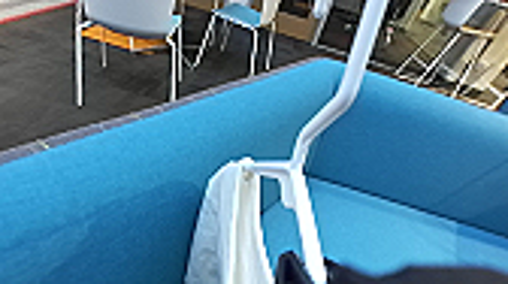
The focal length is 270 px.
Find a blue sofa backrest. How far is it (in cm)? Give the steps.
Position in the image: (412, 149)
Opposite edges: (405, 204), (439, 94)
Apparent span = √((439 − 405)² + (204 − 94)²) = 115 px
Real span ≈ 34.0 cm
Depth = focal length × real span / apparent span = 270 × 34.0 / 115 = 79.8 cm
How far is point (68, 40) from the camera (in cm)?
223.5
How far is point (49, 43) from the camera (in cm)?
212.3
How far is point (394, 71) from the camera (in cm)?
348.3
